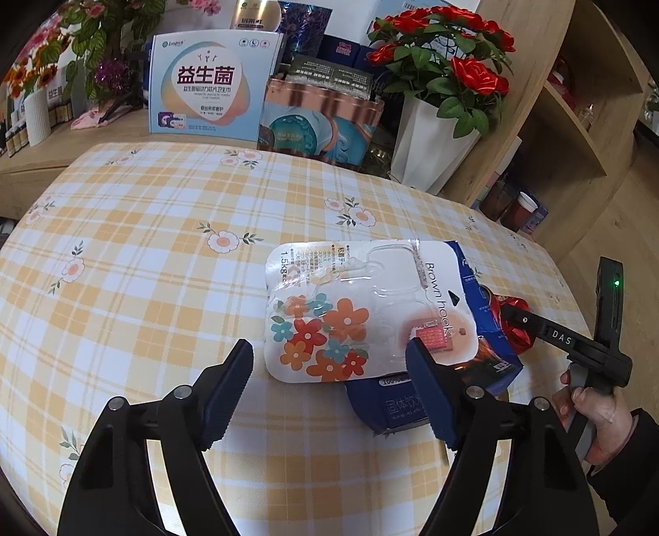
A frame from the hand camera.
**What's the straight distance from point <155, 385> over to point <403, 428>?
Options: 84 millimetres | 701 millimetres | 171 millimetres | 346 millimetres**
171 millimetres

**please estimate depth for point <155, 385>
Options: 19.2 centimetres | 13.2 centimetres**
13.2 centimetres

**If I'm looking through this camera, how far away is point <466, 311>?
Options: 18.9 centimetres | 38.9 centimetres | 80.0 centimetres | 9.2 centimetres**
18.9 centimetres

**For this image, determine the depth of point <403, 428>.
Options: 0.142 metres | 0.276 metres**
0.142 metres

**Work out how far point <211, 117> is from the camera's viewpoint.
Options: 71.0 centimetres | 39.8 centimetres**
39.8 centimetres

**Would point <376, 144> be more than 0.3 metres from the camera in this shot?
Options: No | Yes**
Yes

